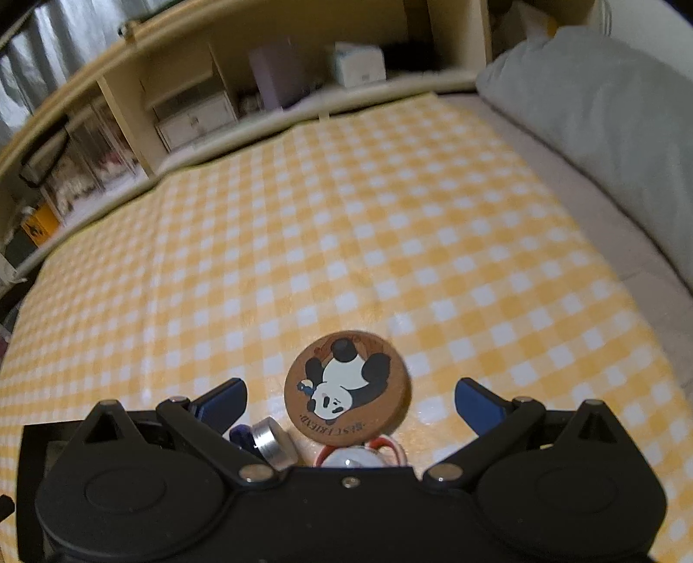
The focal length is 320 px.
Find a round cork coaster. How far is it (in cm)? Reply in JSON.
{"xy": [345, 388], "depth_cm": 23.8}
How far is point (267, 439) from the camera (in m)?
0.197
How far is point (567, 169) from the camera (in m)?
0.349
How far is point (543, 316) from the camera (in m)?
0.247
